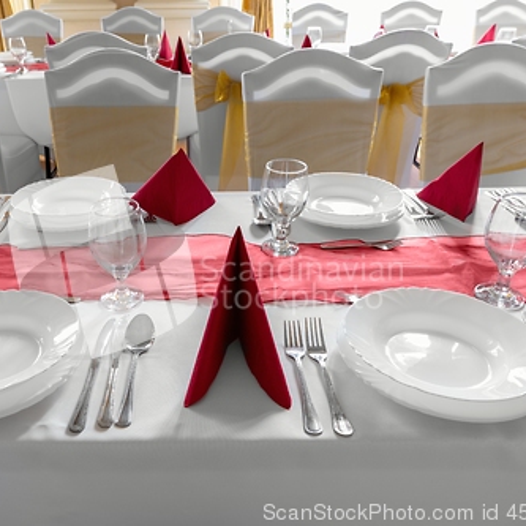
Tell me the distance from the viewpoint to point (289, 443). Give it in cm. ~74.0 centimeters
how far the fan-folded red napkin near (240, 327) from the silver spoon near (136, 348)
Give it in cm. ~12.5 centimeters
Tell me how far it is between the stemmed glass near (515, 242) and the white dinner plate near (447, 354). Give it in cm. ~21.6 centimeters
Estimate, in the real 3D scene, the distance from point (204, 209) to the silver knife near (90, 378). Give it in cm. ~50.7 centimeters
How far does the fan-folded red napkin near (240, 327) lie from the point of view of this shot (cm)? ~86.5 centimeters
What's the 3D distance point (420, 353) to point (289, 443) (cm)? ~20.5 centimeters
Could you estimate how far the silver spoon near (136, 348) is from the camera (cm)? ~87.0 centimeters
